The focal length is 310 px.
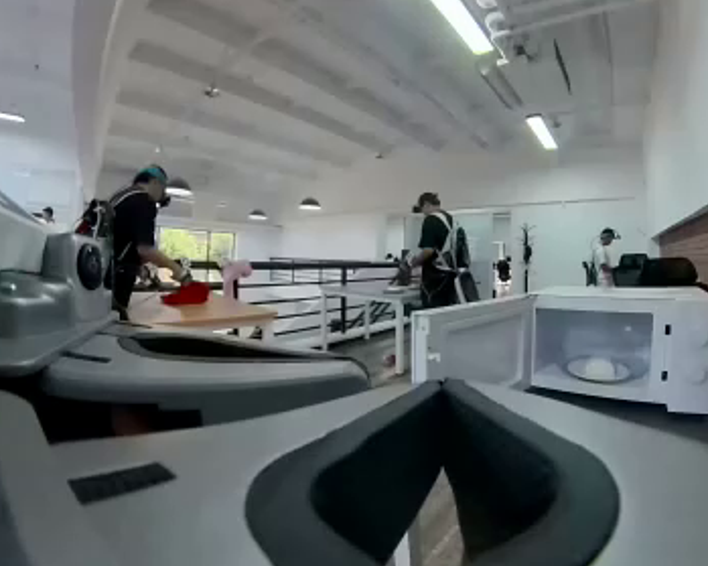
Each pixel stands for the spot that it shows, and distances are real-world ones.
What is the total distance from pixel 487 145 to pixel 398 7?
332.4 cm

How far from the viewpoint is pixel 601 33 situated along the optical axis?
1553 millimetres

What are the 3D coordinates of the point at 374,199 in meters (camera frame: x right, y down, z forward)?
(0.360, -1.631, 5.940)

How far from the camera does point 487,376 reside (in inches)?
24.00

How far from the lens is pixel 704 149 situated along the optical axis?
35.39 inches

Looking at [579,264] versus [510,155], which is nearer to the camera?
[579,264]

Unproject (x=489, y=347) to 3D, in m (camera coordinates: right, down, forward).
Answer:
(0.278, 0.145, 0.603)

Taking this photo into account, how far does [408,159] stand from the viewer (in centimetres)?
563.8

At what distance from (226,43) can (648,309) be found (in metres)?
3.82

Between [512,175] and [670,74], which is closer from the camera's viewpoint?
[670,74]

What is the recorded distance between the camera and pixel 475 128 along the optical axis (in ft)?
14.26

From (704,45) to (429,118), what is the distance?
4.33 metres

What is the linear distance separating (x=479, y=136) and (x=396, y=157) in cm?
179.3

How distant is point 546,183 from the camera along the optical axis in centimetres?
431.0

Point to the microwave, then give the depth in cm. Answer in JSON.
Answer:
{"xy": [623, 343], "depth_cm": 54.9}

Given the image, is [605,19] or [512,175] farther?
[512,175]

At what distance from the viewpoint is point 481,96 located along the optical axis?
352.6 centimetres

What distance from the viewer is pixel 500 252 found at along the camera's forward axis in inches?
196.95
